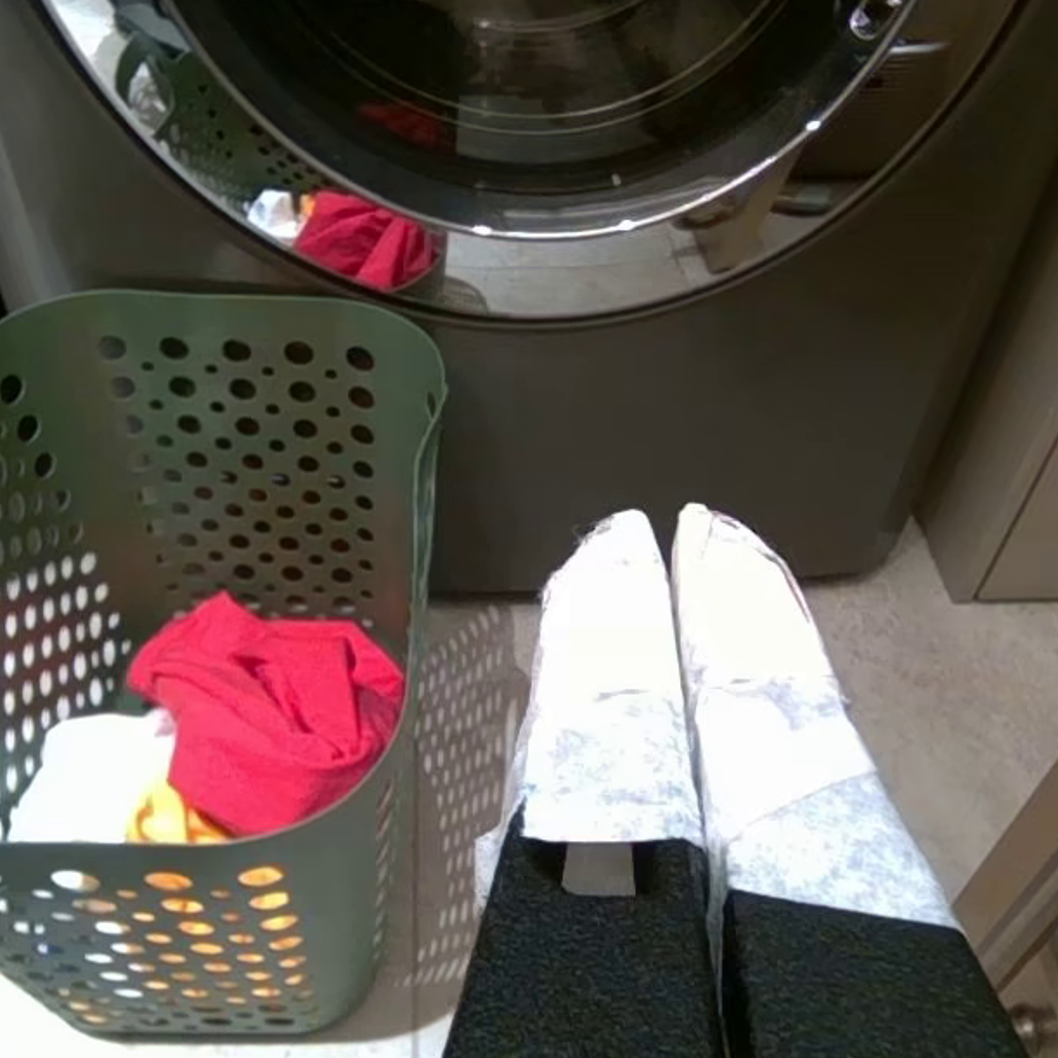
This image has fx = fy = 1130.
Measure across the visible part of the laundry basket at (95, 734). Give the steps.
Real span ≈ 43.8 cm
Opposite edges: (83, 1029), (115, 292)
Span in pixels = √((115 - 83)² + (1029 - 292)²) = 738 px
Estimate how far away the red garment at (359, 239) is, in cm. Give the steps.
Real span ≈ 7.4 cm
Opposite edges: (309, 217), (426, 269)
Span in pixels = √((426 - 309)² + (269 - 217)²) = 128 px
Distance = focal length × real span / span in pixels = 1130 × 7.4 / 128 = 65.3 cm
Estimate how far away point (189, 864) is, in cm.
47.1
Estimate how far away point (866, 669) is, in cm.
93.0
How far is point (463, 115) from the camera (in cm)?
68.3
